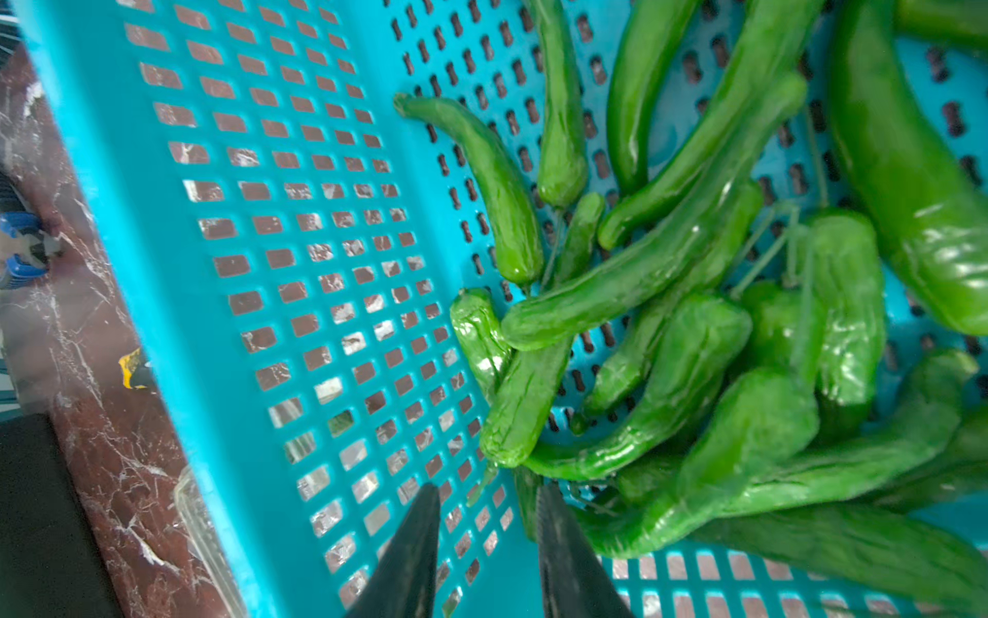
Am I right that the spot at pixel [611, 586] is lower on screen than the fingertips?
yes
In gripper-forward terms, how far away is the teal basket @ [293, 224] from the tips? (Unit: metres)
0.053 m
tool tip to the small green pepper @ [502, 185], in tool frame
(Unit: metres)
0.005 m to the right; 0.066 m up; 0.077 m forward
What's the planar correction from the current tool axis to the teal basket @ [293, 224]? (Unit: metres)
0.066 m to the left; 0.058 m up
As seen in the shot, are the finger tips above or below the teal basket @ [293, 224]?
below
